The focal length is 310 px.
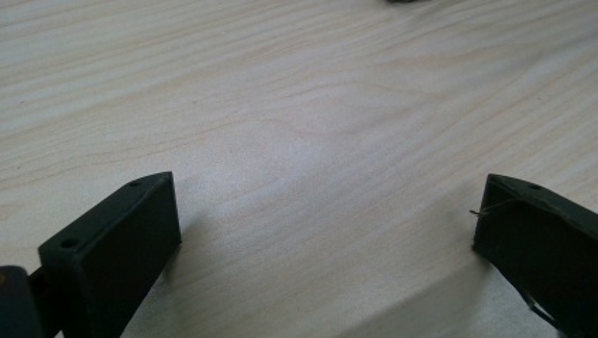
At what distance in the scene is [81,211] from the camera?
104 mm

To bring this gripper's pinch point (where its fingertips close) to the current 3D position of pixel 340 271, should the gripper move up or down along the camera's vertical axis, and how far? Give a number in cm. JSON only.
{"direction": "down", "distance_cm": 2.5}

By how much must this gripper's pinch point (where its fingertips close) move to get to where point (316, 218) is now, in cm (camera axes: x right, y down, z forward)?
(-0.4, 0.9, -1.0)

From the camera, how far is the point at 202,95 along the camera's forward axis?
0.126 m

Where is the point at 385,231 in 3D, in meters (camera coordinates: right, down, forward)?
(0.029, 0.021, 0.101)

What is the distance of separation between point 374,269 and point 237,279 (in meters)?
0.043

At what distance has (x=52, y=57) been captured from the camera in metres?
0.136

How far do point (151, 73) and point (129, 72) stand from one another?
0.033 ft

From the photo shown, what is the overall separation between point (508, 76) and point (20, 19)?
22.5cm

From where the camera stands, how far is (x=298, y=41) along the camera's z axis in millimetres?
138

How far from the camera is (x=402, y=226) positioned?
102mm

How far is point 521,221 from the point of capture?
0.074 m

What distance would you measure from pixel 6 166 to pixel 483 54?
0.197 meters

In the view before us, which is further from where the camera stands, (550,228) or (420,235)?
(420,235)

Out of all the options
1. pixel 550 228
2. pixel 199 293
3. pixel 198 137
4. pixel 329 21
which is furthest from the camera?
pixel 329 21

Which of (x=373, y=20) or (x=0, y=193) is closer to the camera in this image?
(x=0, y=193)

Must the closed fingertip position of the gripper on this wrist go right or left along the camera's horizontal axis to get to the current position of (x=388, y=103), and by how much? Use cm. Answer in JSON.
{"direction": "right", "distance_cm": 2.6}

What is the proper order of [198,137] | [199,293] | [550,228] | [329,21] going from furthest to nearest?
[329,21] > [198,137] > [199,293] > [550,228]

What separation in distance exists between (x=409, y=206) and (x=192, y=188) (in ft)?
0.249

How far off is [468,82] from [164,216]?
12.6 centimetres

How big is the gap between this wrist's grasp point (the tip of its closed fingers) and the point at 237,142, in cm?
3.7

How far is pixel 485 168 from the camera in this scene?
4.34 inches

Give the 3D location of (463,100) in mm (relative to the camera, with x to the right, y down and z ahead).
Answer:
(66, -28, 123)

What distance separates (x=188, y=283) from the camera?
0.311 ft

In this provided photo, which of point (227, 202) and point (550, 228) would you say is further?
point (227, 202)

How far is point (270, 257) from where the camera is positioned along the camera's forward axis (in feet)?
0.322

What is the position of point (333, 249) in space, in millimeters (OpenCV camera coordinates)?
(11, 26, 99)
